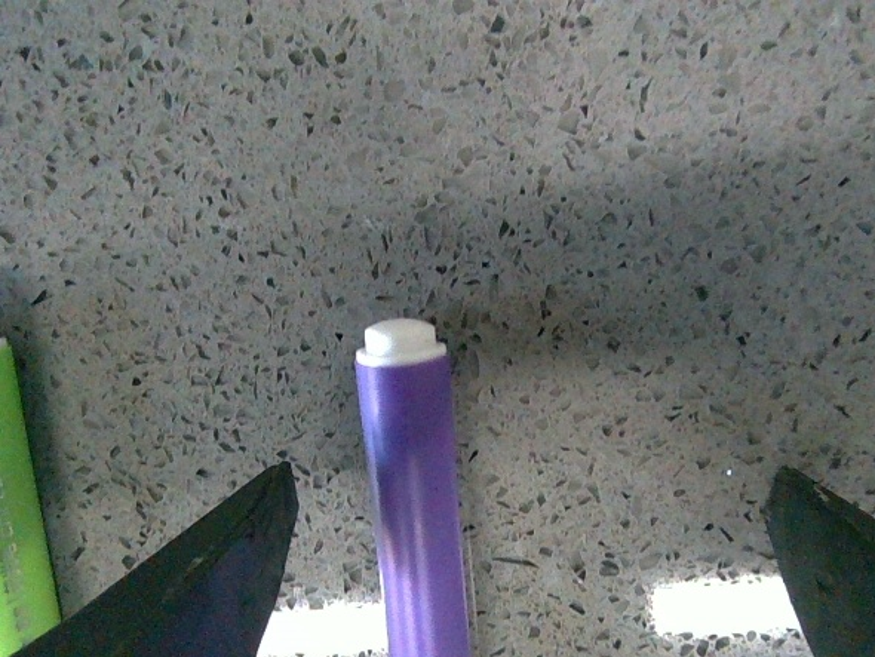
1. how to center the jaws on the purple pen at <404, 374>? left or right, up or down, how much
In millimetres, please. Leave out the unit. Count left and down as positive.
(20, -21)
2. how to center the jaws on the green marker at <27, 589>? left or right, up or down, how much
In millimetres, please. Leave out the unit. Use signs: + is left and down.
(95, 24)
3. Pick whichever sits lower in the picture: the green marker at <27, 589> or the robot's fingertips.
the green marker at <27, 589>
